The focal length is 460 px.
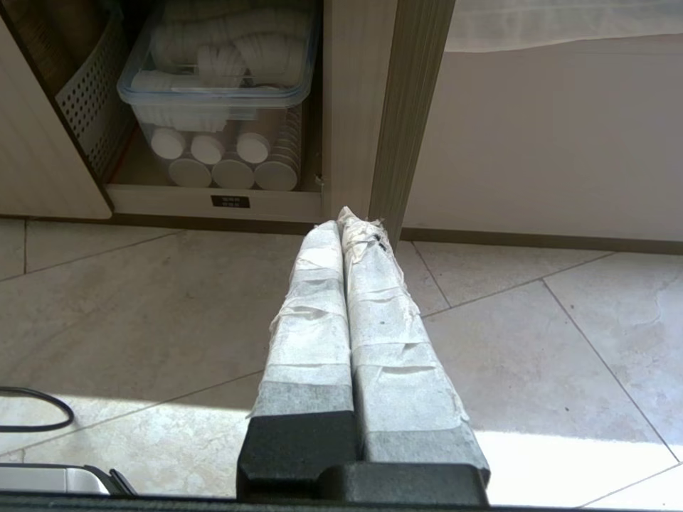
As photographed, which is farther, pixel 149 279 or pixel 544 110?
pixel 149 279

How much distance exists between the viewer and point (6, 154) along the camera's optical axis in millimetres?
700

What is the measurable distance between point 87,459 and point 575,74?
33.39 inches

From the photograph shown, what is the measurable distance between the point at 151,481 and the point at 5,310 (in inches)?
16.76

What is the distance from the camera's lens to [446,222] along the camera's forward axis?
84.5cm

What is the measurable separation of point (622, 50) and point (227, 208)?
0.620 meters

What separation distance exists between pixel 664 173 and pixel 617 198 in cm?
7.2

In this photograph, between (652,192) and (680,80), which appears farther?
(652,192)

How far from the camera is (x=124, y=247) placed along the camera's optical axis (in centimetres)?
86.3

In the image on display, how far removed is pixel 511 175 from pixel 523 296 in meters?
0.227

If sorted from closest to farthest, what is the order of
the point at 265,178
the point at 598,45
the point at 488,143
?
the point at 598,45, the point at 488,143, the point at 265,178

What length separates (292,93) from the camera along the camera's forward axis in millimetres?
656

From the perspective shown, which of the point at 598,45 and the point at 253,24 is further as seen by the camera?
the point at 253,24

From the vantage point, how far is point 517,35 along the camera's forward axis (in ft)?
1.773

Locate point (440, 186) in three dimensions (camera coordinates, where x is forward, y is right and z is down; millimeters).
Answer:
(767, 159, -114)

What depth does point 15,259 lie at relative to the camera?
83.4cm

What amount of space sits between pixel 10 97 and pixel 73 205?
241 mm

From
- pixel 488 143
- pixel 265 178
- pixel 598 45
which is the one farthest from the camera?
pixel 265 178

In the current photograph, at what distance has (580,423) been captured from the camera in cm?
70.8

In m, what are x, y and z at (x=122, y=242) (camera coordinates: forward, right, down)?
(0.870, -0.434, -0.026)

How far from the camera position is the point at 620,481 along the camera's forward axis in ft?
2.180

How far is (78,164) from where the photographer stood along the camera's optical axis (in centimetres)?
71.4

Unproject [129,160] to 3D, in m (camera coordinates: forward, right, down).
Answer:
(0.901, -0.434, -0.196)
